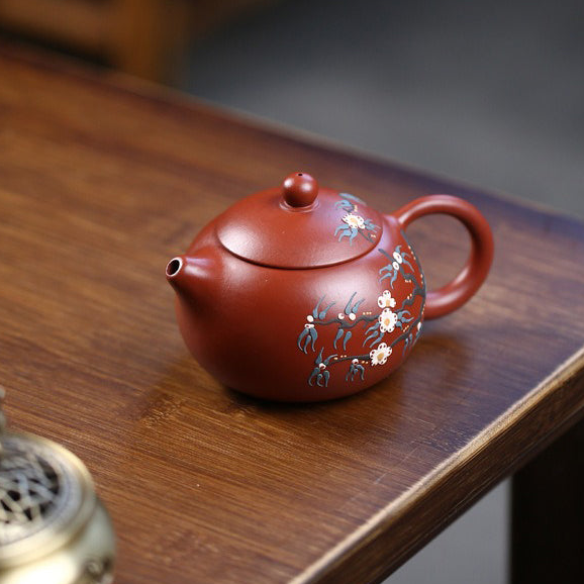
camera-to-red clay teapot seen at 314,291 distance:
81 centimeters
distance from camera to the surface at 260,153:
105 centimeters
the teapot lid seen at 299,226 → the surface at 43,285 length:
16 centimeters
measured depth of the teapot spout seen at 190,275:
82 centimeters
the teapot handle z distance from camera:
89 centimeters
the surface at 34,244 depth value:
97 centimeters
